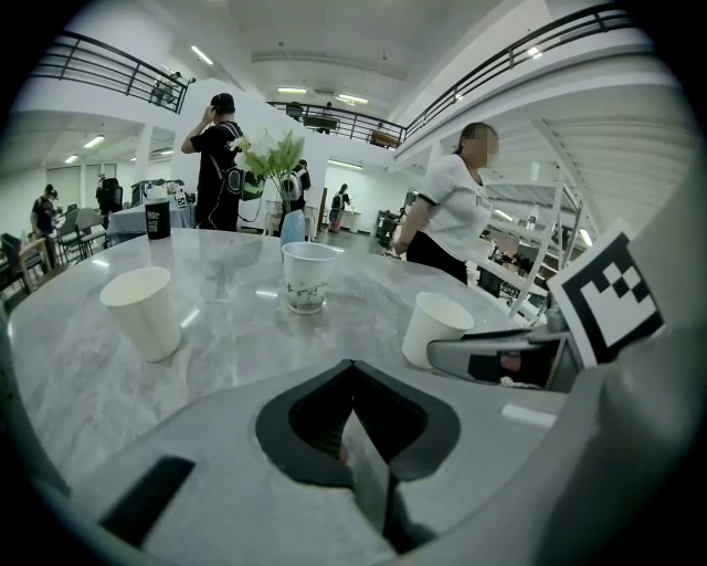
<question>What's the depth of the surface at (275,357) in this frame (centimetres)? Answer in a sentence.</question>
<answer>The surface at (275,357) lies at roughly 15.4 cm from the camera.</answer>
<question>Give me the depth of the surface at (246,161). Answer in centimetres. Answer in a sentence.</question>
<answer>From the lens, the surface at (246,161) is about 26.7 cm away.</answer>
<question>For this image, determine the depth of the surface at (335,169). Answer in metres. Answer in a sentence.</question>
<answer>The estimated depth of the surface at (335,169) from the camera is 4.518 m.</answer>
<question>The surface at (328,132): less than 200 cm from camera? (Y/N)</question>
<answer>N.</answer>
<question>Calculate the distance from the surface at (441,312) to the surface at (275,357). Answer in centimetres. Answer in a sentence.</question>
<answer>Taking depth into account, the surface at (441,312) and the surface at (275,357) are 19.2 cm apart.</answer>
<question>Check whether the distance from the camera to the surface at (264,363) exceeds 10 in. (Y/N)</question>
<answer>N.</answer>
